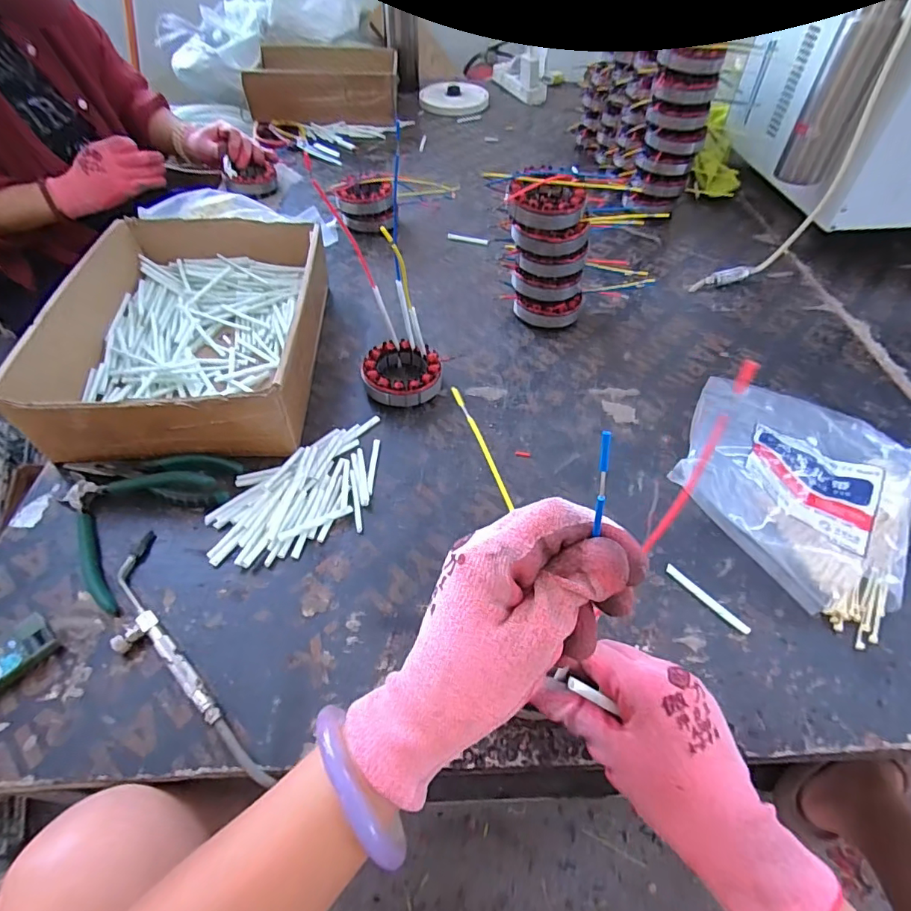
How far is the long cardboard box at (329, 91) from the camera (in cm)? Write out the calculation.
Edge pixels: (241, 83), (397, 86)
True span across the line of sight ≈ 34.8 cm
Span in pixels = √((397 − 241)² + (86 − 83)²) = 156 px
Focal length ≈ 500 px
Distance from the camera = focal length × true span ÷ span in pixels = 500 × 34.8 ÷ 156 = 111.5 cm
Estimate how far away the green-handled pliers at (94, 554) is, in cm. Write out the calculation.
Edge pixels: (202, 472), (97, 606)
True span across the line of sight ≈ 14.6 cm
Span in pixels = √((202 − 97)² + (606 − 472)²) = 170 px
Distance from the camera = focal length × true span ÷ span in pixels = 500 × 14.6 ÷ 170 = 42.9 cm
